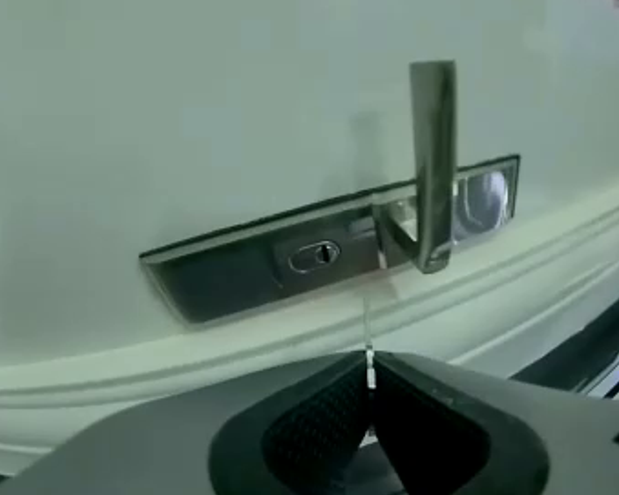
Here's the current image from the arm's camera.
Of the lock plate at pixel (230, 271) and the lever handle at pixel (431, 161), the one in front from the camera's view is the lever handle.
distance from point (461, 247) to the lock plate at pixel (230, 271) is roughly 20 centimetres
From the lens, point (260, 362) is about 23 centimetres away.
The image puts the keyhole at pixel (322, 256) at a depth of 22 centimetres.
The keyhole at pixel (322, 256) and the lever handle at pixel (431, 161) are 11 centimetres apart.
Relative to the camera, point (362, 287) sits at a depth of 24 centimetres.
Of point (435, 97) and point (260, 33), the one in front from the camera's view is point (435, 97).
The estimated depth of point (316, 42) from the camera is 14 centimetres.
